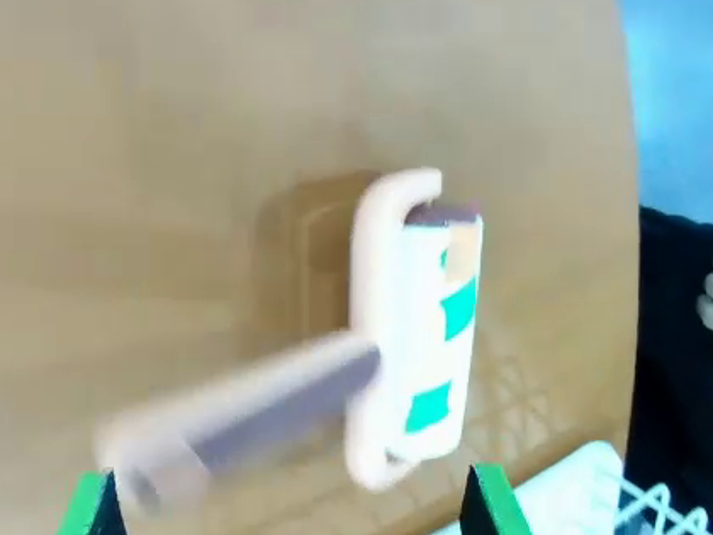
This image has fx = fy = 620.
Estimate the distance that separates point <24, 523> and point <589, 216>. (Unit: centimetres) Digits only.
31.9

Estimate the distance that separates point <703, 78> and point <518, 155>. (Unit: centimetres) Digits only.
162.7

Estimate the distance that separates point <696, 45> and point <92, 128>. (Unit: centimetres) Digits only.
176.7

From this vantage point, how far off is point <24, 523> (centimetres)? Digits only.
22.3

